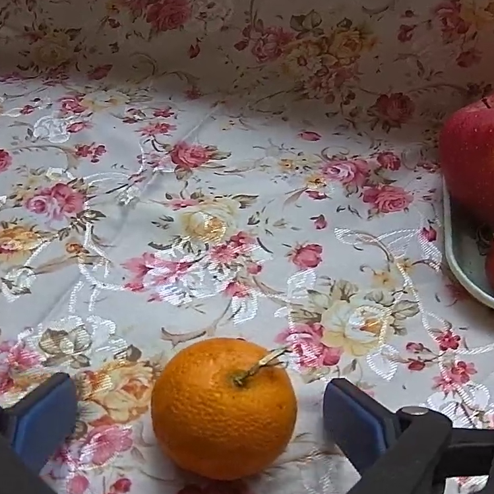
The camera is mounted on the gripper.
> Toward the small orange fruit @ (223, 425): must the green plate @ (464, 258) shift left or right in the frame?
Left.
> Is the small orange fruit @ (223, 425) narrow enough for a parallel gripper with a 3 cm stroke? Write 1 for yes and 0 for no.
0
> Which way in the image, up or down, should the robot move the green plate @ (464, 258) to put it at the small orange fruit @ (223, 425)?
Down.
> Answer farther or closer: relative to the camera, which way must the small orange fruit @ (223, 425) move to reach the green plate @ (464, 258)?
Farther.
